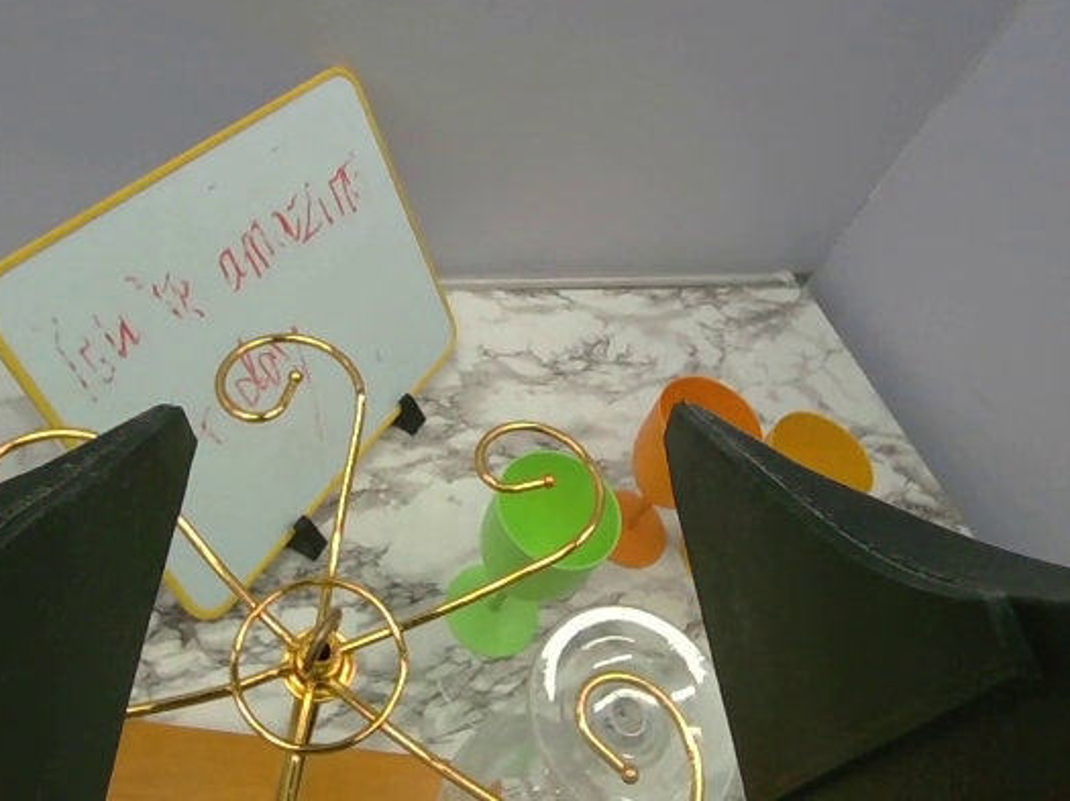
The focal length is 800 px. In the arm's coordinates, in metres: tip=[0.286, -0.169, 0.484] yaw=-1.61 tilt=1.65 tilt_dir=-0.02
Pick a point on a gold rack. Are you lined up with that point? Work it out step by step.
Gold rack: at (316, 669)
Going straight down, the gripper lands at: (329, 707)
Offset right in the image ≈ -0.005 m
Offset up in the image ≈ 0.010 m
Image right, in the arm's axes = (cos(yaw), sin(yaw)) = (cos(-1.61), sin(-1.61)) = (-0.039, -0.999)
Image up, in the arm's axes = (-sin(yaw), cos(yaw)) = (0.999, -0.039)
Move = offset right × image right + offset up × image up = -0.005 × (-0.039, -0.999) + 0.010 × (0.999, -0.039) = (0.010, 0.005) m
Target = tip + move = (0.286, -0.169) + (0.010, 0.005) = (0.296, -0.164) m
Length of the move = √(0.010² + 0.005²) = 0.011 m
Lined up (within 0.02 m)? 0.011 < 0.02, so yes
